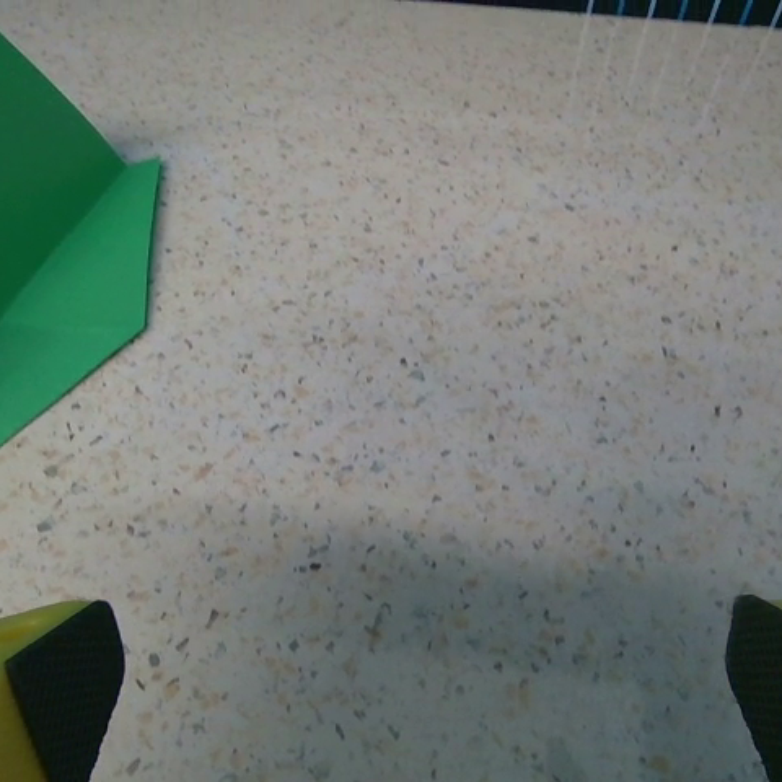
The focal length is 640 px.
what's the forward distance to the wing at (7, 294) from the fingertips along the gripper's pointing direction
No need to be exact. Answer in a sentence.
The wing at (7, 294) lies ahead of the gripper tips, along the gripper axis, by 0.14 m.
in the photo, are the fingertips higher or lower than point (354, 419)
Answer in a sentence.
The fingertips are lower in the photo.
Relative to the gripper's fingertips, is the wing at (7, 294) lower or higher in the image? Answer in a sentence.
In the image, the wing at (7, 294) appears higher than the gripper's fingertips.
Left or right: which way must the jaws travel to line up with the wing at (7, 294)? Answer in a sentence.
For alignment with the wing at (7, 294), the direction of travel is left.
